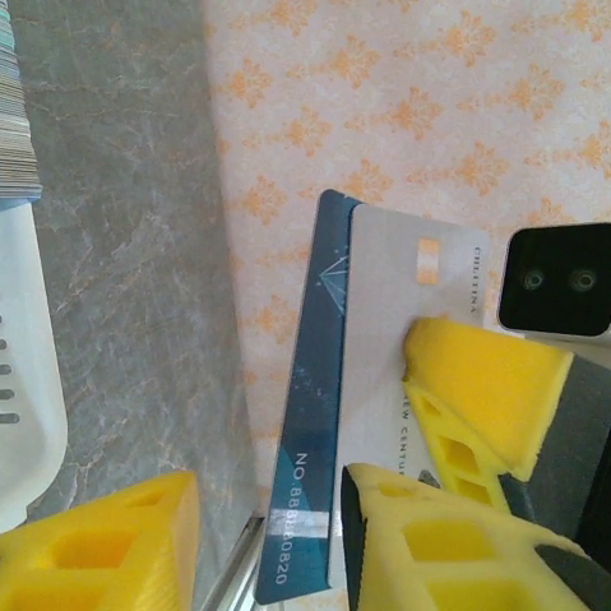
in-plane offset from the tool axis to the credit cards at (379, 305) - 0.023 m to the right and 0.023 m up
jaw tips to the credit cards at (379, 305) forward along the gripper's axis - 0.032 m
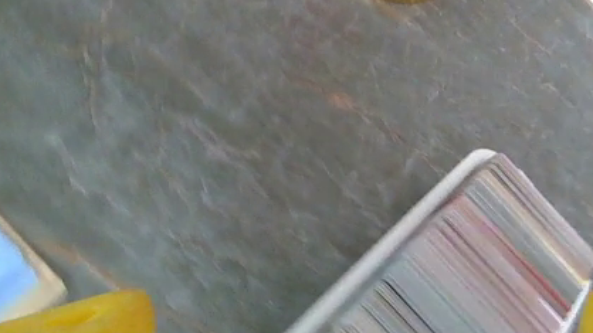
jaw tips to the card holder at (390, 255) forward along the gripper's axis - 0.145 m
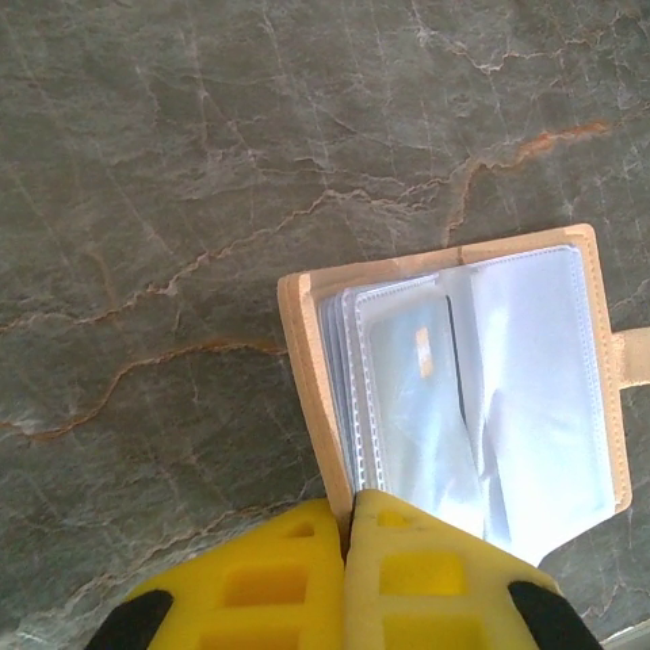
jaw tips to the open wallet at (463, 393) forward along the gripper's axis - 0.058 m
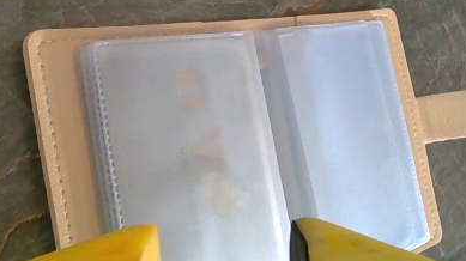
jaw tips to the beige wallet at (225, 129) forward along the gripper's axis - 0.054 m
